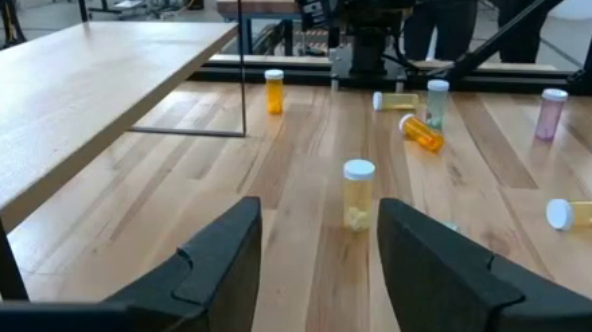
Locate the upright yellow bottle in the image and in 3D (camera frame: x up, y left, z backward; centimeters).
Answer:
(359, 195), at (-2.5, -5.5, -38.1)

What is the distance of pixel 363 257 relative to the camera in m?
0.36

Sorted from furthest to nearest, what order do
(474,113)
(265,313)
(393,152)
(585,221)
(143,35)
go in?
(474,113), (393,152), (143,35), (585,221), (265,313)

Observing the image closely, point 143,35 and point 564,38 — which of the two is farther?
point 564,38

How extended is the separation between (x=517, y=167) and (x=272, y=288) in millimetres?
322

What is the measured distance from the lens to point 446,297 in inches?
2.93

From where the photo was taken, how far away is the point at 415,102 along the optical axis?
0.65 meters

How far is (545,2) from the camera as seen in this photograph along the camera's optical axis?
0.63 m

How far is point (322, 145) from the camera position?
0.54 metres

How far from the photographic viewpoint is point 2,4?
11.688ft

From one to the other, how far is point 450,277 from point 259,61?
786 mm

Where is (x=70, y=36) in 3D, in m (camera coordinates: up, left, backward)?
(0.135, 0.235, -0.441)

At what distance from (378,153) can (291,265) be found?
0.717 ft

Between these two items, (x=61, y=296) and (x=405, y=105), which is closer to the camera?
(x=61, y=296)

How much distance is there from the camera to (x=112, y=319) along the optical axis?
35 millimetres

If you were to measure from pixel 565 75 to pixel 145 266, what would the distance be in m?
0.71

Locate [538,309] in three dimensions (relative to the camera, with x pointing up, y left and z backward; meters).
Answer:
(-0.019, -0.032, -0.059)

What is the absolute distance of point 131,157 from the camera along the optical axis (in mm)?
512
